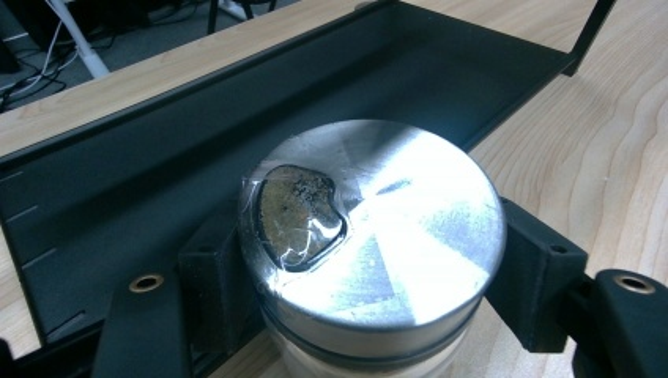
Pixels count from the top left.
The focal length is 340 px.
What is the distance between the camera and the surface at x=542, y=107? Approximately 240 mm
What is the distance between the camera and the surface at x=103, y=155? Approximately 207 mm
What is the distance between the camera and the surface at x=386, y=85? Approximately 244 mm
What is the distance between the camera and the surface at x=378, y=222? Approximately 76 mm
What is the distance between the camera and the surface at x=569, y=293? Approximately 74 mm
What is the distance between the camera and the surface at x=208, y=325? Approximately 75 mm
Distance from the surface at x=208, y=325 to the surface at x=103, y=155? Approximately 182 mm
